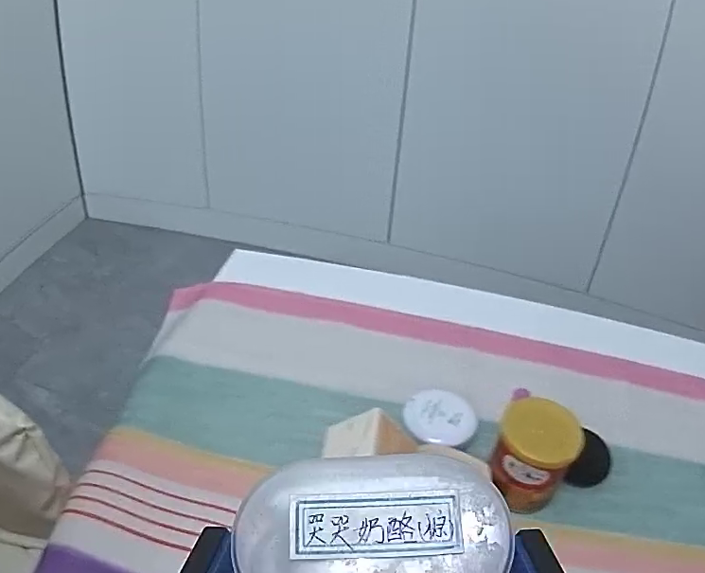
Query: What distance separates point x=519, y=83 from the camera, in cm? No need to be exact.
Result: 106
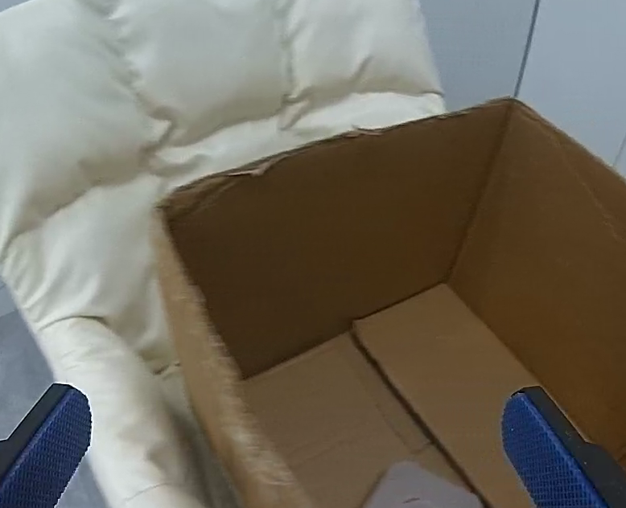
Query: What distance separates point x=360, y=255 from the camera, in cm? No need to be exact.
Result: 38
